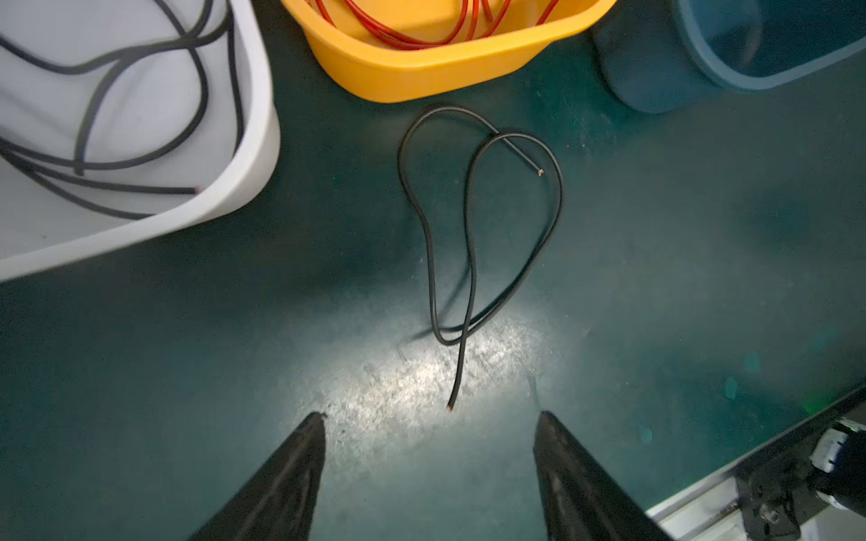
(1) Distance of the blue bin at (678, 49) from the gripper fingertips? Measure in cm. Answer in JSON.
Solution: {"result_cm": 20.6}
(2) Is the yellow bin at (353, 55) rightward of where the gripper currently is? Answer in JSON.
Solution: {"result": false}
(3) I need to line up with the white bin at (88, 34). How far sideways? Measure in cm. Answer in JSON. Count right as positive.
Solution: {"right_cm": -16.3}
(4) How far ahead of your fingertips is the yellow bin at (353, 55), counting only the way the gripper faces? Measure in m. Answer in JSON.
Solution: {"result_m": 0.071}
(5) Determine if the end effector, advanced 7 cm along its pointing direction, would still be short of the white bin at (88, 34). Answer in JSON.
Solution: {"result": true}
